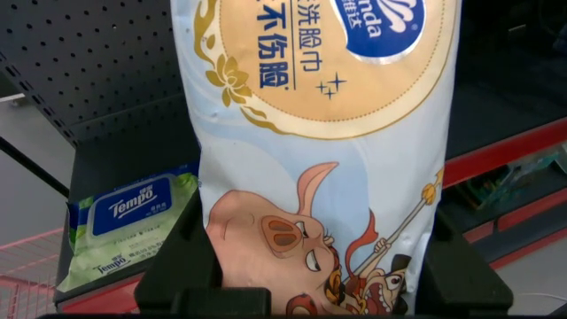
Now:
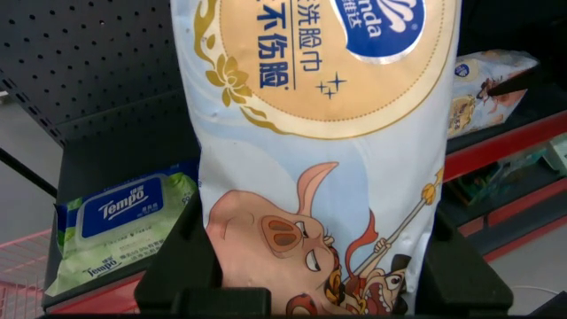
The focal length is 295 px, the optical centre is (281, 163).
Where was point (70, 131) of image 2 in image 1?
[82, 132]
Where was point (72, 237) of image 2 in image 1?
[83, 235]
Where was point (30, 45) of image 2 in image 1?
[46, 49]
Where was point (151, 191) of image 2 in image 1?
[160, 191]
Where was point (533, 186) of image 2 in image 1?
[545, 191]
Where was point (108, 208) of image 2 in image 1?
[118, 207]
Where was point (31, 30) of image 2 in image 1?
[47, 34]
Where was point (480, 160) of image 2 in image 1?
[489, 163]
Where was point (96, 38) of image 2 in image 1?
[108, 42]
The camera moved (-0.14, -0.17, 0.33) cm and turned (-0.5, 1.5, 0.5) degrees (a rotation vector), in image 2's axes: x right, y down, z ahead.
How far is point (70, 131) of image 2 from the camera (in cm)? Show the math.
In image 1: (82, 132)
Lens distortion: small
With the camera's turn undone = (82, 132) rotated by (0.5, -1.5, -0.5) degrees = (70, 131)
Shift in x = 70 - 70 = 0 px, too small to triangulate
Depth by eye ≈ 51.2 cm
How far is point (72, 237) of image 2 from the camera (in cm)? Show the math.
In image 1: (83, 235)
Lens distortion: small
With the camera's turn undone = (83, 235) rotated by (0.5, -1.5, -0.5) degrees = (73, 235)
Shift in y = 235 - 237 = -2 px, too small to triangulate
Depth by eye ≈ 33.4 cm
